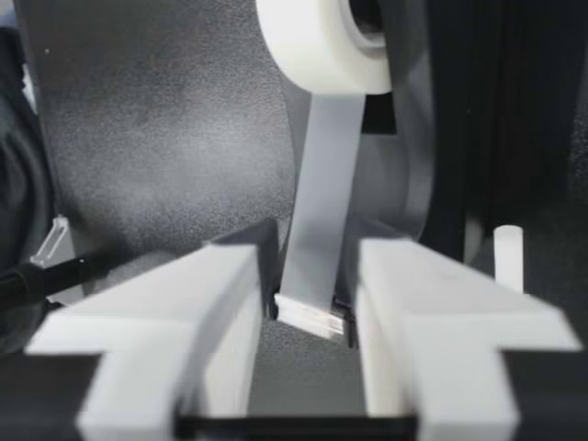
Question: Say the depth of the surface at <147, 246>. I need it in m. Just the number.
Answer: 0.334

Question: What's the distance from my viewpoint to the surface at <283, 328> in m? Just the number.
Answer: 0.272

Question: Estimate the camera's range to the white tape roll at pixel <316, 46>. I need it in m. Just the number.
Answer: 0.131

